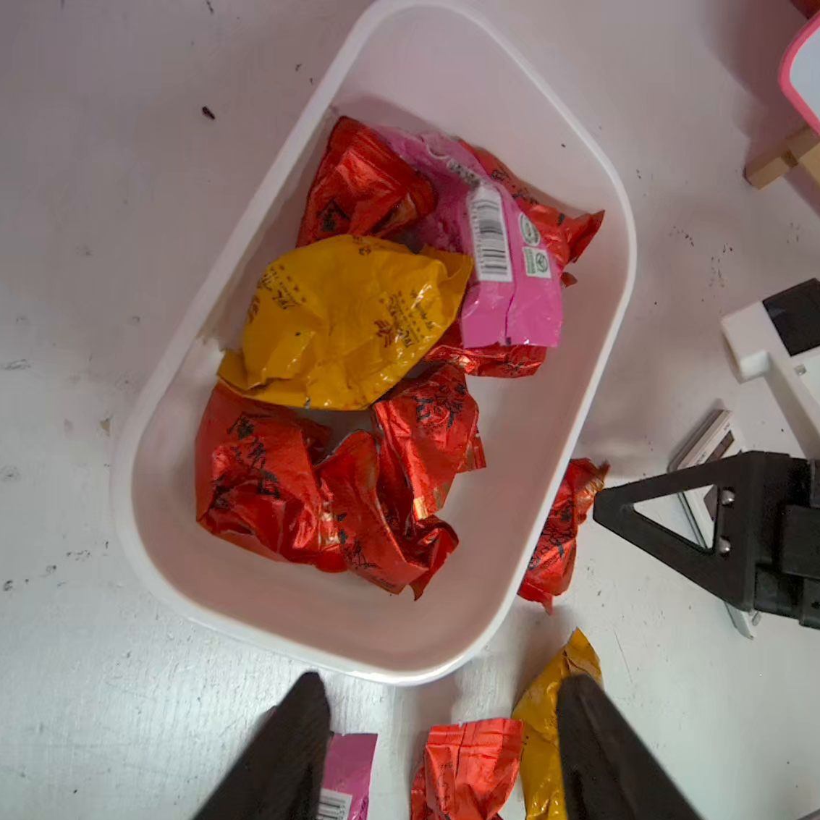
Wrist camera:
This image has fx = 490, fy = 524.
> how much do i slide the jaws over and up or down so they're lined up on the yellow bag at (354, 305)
Left: 0.033 m / up: 0.043 m
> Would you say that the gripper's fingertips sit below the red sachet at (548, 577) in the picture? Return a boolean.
True
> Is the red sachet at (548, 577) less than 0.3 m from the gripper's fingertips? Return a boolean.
True
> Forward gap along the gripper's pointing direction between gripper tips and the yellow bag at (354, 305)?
0.124 m
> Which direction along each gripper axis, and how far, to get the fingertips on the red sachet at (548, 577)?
Right: 0.061 m / down: 0.106 m / forward: 0.146 m
